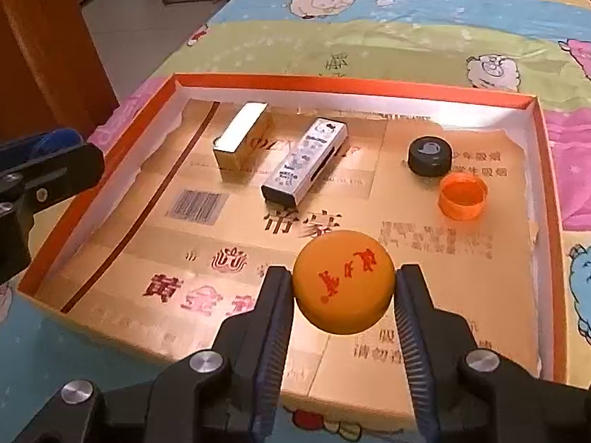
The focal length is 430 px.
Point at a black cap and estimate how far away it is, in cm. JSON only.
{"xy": [429, 155], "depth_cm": 28.3}
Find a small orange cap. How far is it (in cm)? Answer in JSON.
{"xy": [463, 197], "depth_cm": 26.4}
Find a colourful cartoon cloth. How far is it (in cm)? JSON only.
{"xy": [422, 12], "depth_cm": 47.3}
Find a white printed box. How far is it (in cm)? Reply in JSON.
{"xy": [303, 158], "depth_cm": 28.8}
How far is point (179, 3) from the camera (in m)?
2.00
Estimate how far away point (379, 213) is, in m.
0.26
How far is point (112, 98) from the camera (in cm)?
40.1
